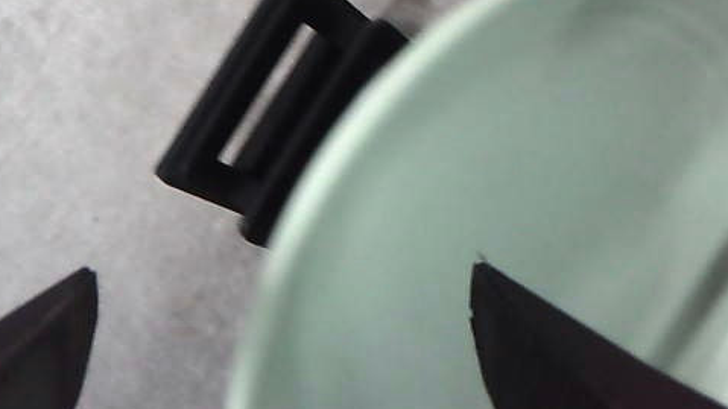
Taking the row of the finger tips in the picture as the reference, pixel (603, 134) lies above it.
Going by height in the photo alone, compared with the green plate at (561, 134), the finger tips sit lower.
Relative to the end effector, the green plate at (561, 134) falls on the right.
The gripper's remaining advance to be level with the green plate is 4.4cm.
